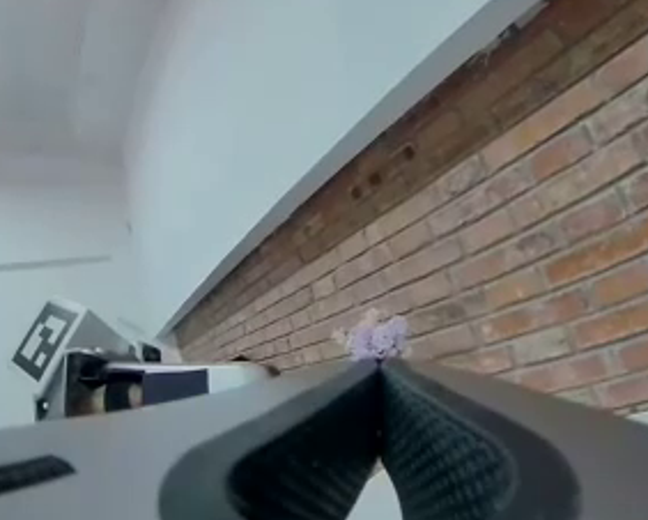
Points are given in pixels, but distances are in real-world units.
distance from the point at [205, 314] to the point at [134, 212] is roughly 1.27m
The depth at the point at [152, 176] is 2.04m.
distance from the point at [242, 111] to the point at [152, 176] is roughly 1.30m
From the camera's viewpoint, the closer of the point at [134, 212] and the point at [486, 116] is the point at [486, 116].
The point at [205, 314] sits 2.00m from the camera.
The picture puts the point at [242, 111] at a depth of 1.01m.
Measured from the camera, the point at [205, 247] is 1.40m away.
